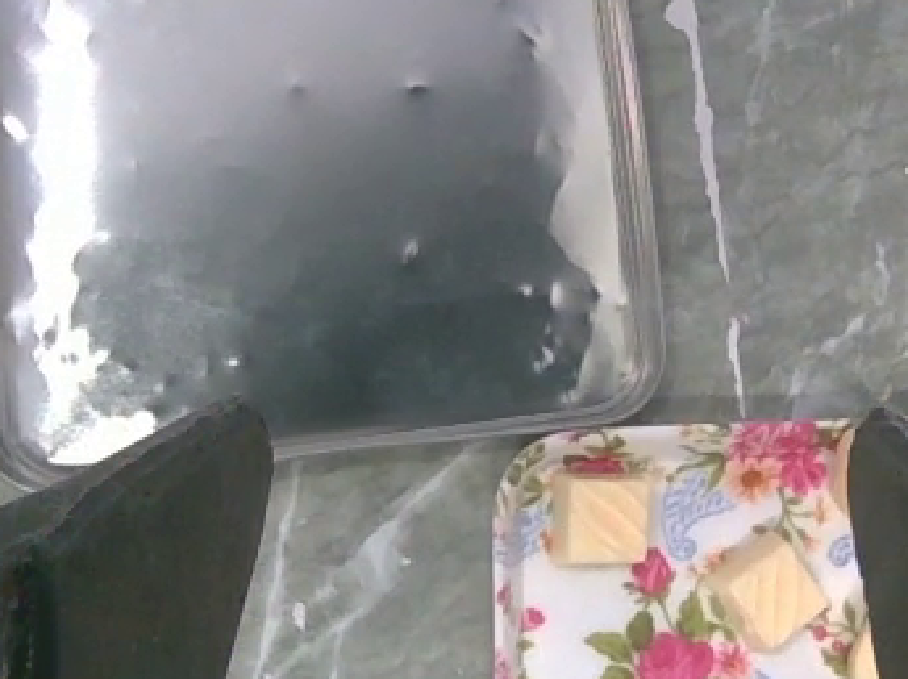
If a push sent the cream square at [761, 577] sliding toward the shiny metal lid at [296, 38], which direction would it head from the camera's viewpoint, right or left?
left
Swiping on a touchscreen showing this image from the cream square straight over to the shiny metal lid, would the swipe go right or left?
left
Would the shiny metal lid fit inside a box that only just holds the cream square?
no
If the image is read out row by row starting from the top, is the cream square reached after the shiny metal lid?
yes
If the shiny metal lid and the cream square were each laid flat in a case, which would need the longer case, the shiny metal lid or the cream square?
the shiny metal lid
